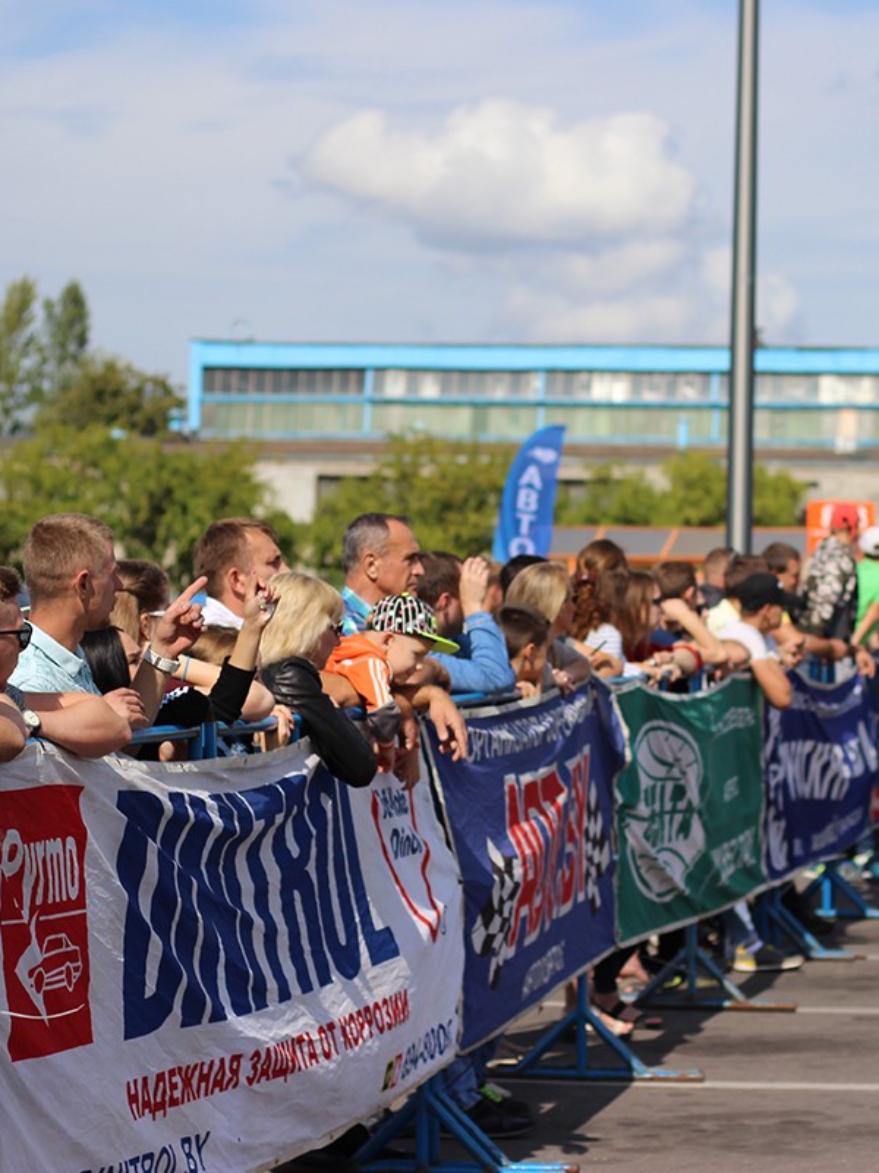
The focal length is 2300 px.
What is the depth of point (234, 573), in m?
7.34
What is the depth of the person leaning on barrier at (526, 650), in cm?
927.3
